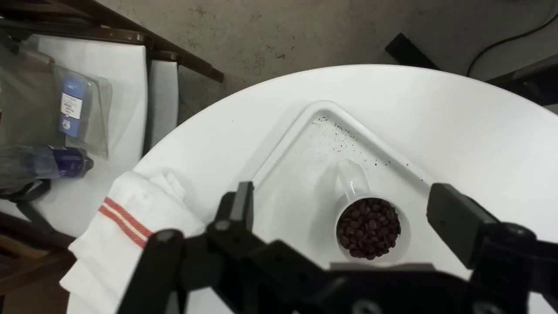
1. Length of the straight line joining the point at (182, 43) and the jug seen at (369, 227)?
117.7 cm
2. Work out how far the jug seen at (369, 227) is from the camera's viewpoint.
36.9 cm
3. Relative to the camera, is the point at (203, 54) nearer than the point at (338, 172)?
no
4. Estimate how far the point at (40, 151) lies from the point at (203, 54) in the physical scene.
79.5 cm
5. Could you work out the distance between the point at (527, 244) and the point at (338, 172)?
33.9 cm
